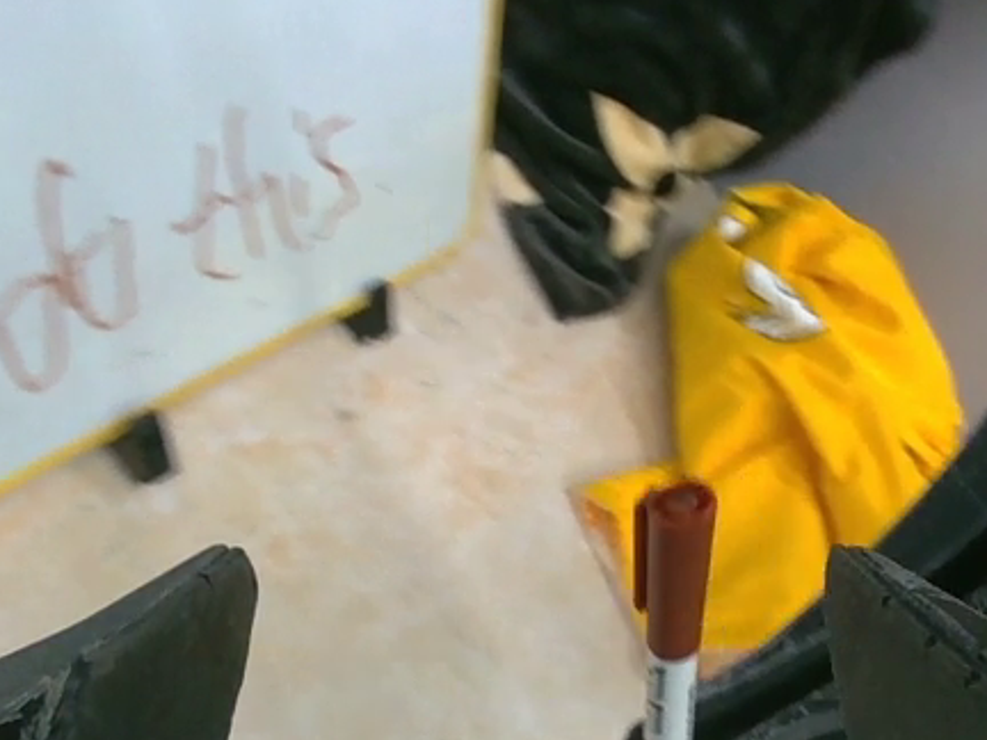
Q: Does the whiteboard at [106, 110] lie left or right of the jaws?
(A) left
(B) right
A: (A)
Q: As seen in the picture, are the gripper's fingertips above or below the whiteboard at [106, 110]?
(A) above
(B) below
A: (B)
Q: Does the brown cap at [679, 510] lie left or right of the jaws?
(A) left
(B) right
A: (B)
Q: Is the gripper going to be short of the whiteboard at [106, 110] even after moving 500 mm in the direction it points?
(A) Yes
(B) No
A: (B)
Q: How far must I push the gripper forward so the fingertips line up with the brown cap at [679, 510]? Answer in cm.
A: 2.3 cm
